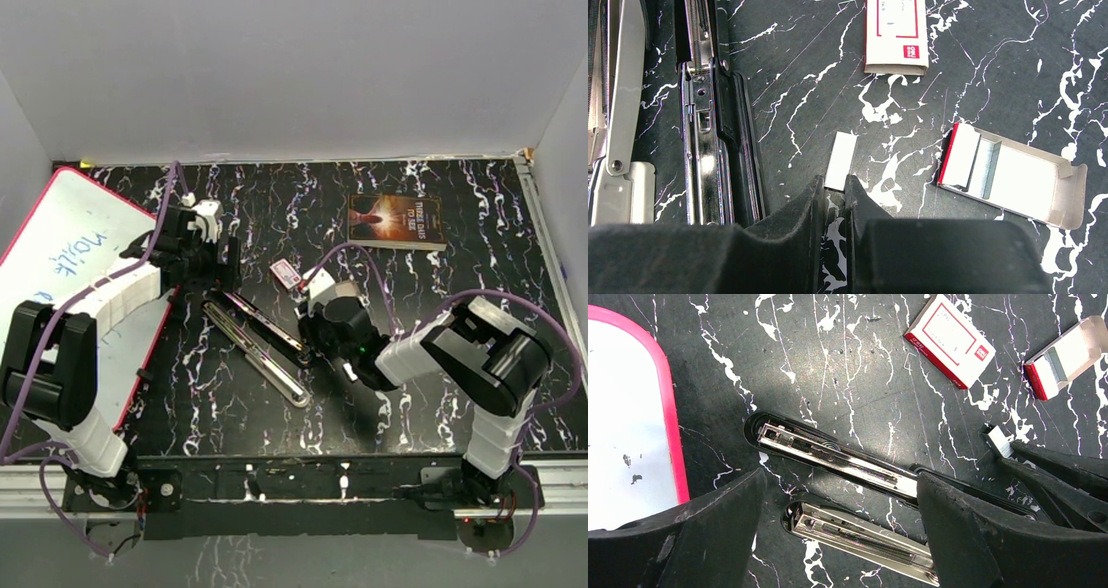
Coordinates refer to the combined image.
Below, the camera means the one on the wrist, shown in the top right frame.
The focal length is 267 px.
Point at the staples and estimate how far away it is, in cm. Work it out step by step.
Location: (841, 156)
Edge pixels: (833, 189), (847, 134)
Apparent span = √((847 − 833)² + (189 − 134)²) = 57 px
Physical span ≈ 3.4 cm
Depth = focal length × physical span / apparent span = 267 × 3.4 / 57 = 15.9 cm
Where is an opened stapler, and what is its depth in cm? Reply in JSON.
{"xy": [703, 141], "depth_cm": 13.0}
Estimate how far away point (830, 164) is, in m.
0.156
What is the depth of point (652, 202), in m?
0.147
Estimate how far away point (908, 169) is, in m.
0.158
